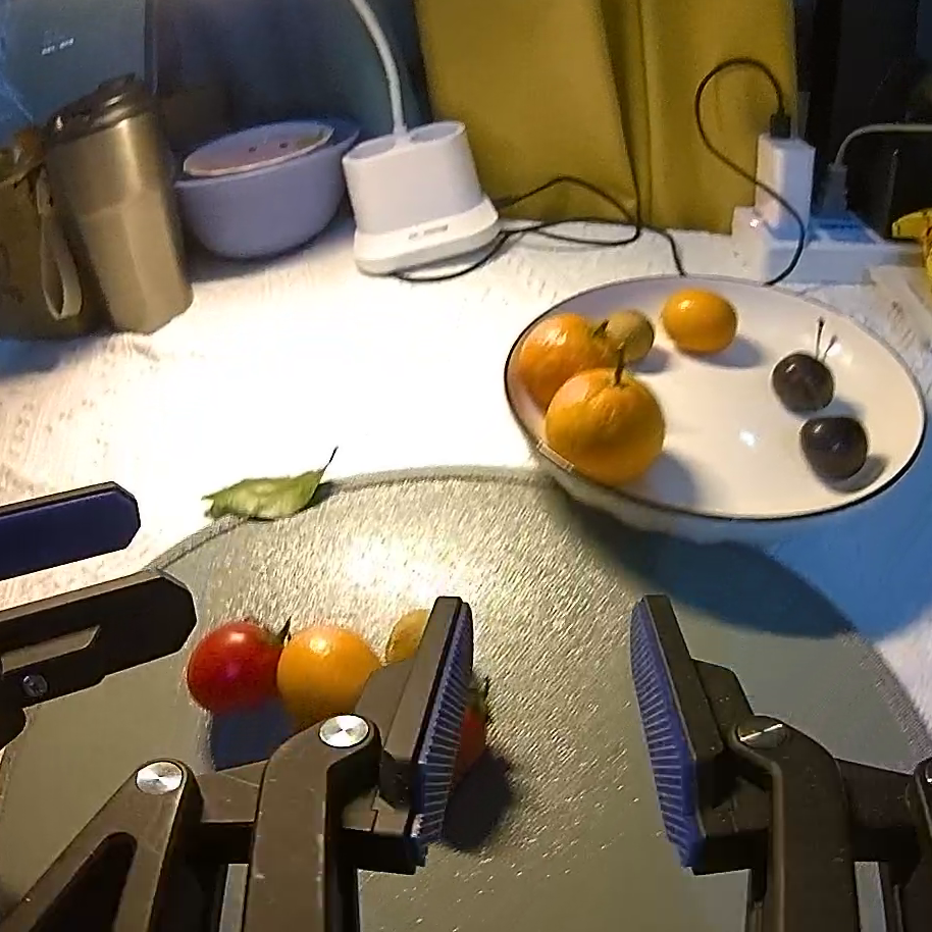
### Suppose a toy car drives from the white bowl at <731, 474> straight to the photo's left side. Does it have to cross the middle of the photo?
yes

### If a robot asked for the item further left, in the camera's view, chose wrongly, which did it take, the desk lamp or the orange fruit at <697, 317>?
the orange fruit

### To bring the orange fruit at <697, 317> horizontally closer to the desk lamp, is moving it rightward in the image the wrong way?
yes

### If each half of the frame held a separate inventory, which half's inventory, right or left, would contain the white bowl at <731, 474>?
right

